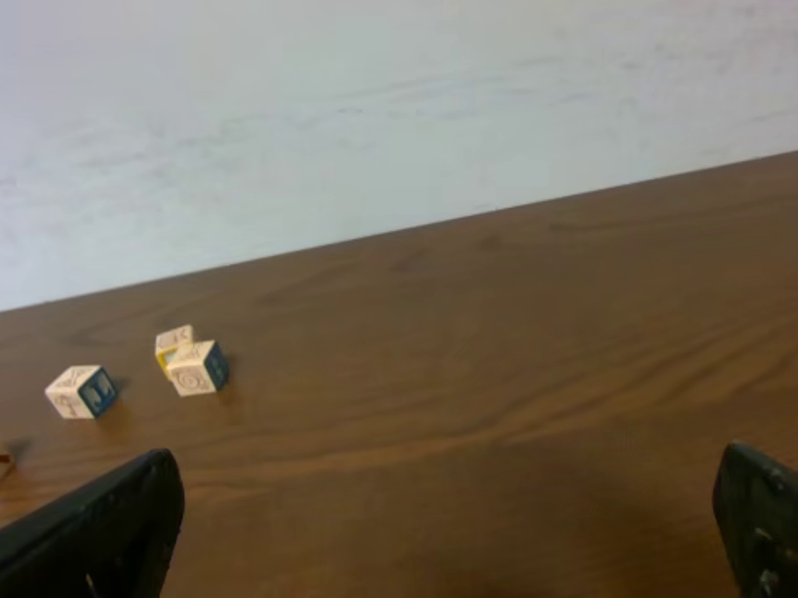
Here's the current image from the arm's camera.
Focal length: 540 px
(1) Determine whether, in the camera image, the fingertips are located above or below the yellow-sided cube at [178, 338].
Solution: Below.
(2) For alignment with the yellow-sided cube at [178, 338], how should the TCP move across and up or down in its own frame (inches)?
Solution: Left: 8.3in; down: 5.5in.
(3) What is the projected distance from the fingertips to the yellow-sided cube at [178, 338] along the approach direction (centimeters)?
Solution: Approximately 30.7cm.
